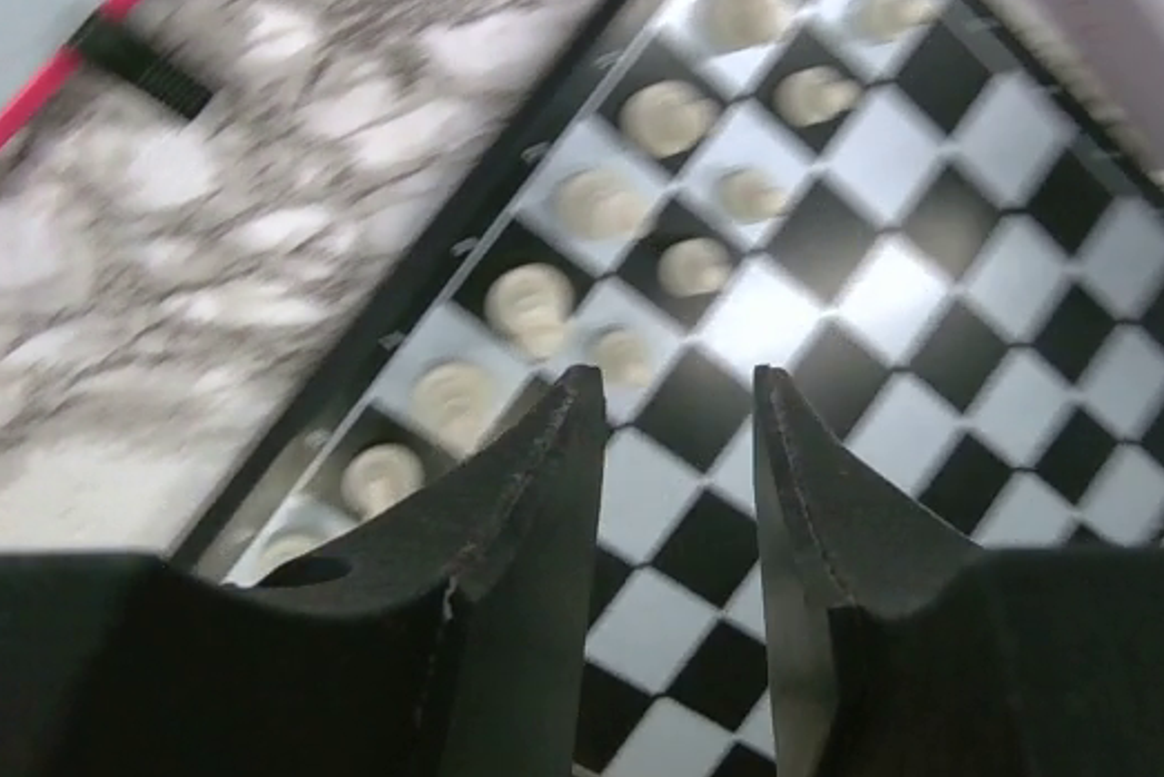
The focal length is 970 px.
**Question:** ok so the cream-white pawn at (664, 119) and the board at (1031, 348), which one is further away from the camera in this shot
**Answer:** The board

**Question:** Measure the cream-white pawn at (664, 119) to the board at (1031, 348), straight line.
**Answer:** Approx. 15.0 centimeters

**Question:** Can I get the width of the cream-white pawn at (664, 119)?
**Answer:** Approx. 2.1 centimeters

